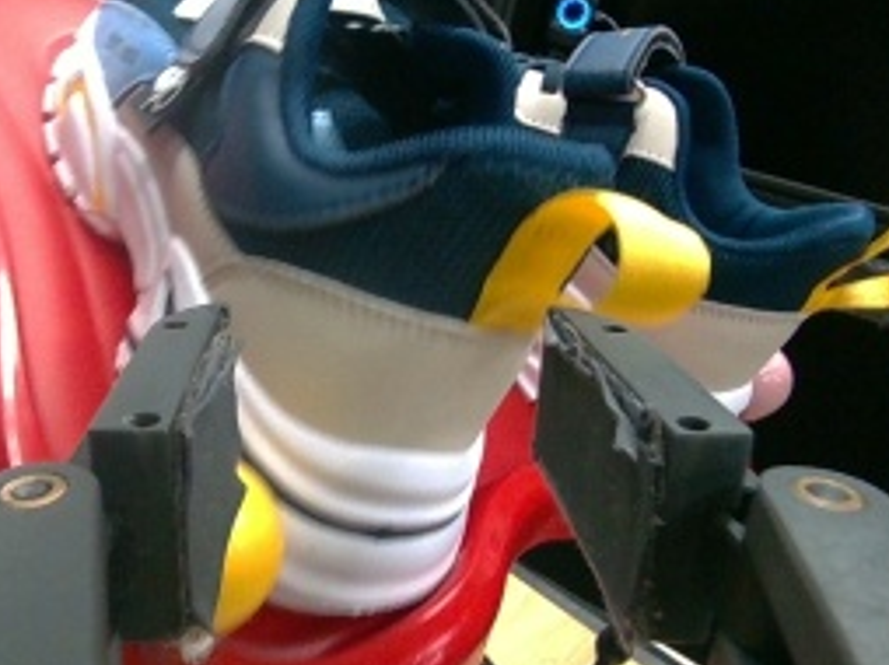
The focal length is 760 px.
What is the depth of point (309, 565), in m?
0.150
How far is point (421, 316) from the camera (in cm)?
14.5
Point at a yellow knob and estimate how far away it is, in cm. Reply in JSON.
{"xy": [253, 544], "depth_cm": 13.5}
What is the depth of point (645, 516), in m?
0.081
